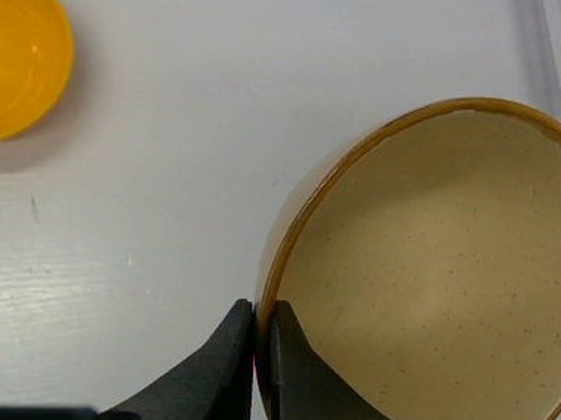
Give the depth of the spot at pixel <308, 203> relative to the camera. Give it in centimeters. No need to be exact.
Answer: Its depth is about 13 cm.
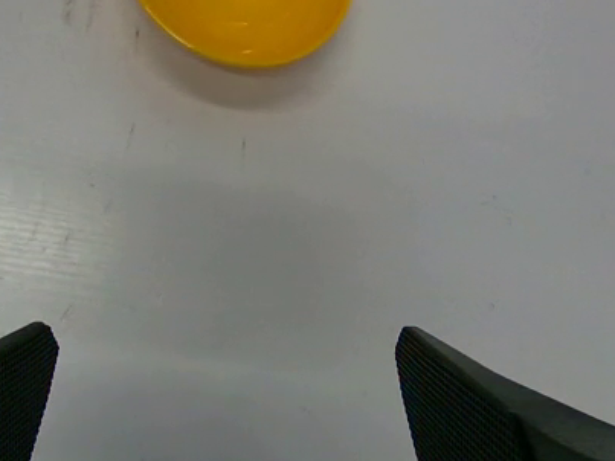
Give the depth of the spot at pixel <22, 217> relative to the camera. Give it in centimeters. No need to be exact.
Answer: Its depth is about 30 cm.
